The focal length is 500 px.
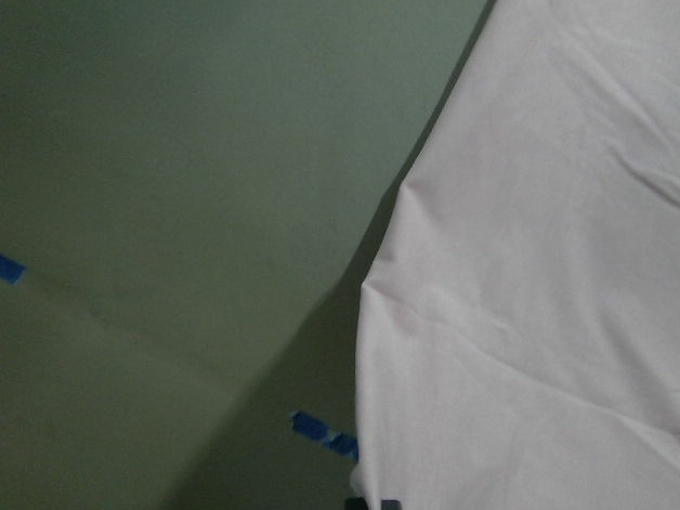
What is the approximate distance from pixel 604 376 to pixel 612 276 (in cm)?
5.2

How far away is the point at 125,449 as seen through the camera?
0.24 meters

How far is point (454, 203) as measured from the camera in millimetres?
257

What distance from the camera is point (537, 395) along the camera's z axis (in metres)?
0.25

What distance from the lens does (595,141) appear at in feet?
0.87

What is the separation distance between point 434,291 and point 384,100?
0.10 metres

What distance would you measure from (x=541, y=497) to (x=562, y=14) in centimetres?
25.0

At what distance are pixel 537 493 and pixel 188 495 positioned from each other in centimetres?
17.1

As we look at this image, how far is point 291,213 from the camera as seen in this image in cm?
25.3

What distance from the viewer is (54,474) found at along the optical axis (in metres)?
0.24

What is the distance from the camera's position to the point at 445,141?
0.851ft

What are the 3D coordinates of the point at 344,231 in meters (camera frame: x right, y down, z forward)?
(0.002, -0.012, 0.255)

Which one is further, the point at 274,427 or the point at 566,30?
the point at 566,30

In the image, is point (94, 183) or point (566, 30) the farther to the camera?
point (566, 30)

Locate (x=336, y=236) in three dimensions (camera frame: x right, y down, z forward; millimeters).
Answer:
(-2, -9, 254)

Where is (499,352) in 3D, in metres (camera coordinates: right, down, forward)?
(0.080, 0.049, 0.253)

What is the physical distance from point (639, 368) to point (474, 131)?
0.491 ft

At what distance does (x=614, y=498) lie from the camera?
253mm

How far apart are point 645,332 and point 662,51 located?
0.15 metres

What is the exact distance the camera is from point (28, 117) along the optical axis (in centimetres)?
24.7
